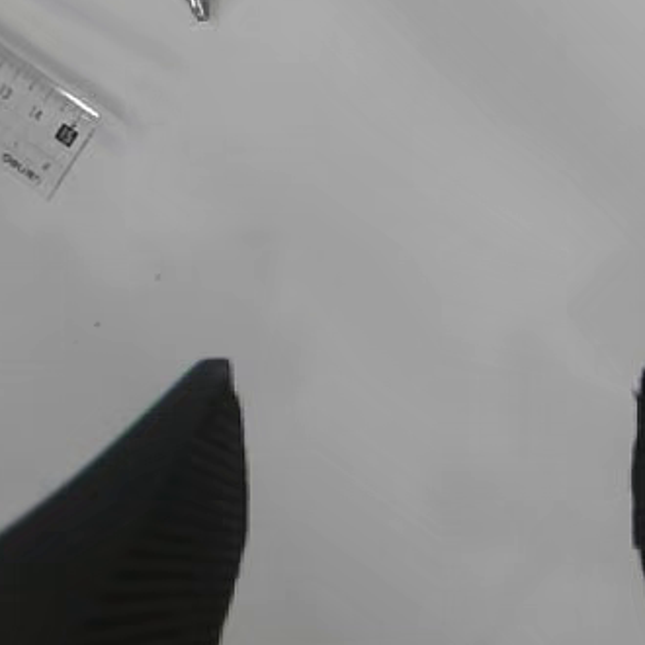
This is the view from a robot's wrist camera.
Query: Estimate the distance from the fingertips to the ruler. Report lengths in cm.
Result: 18.9 cm
